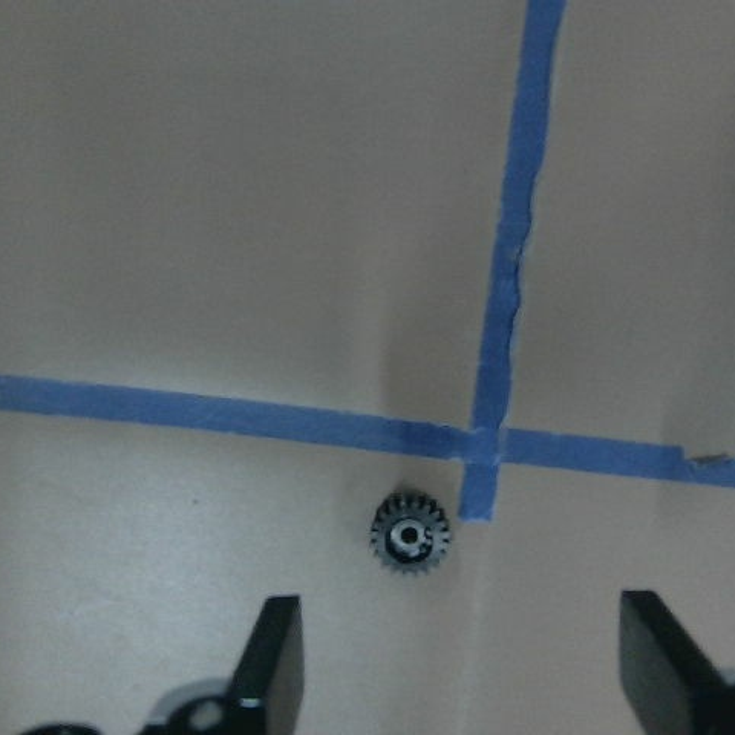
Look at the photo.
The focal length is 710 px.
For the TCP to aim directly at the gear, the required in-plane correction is 0.010m left and 0.008m up.
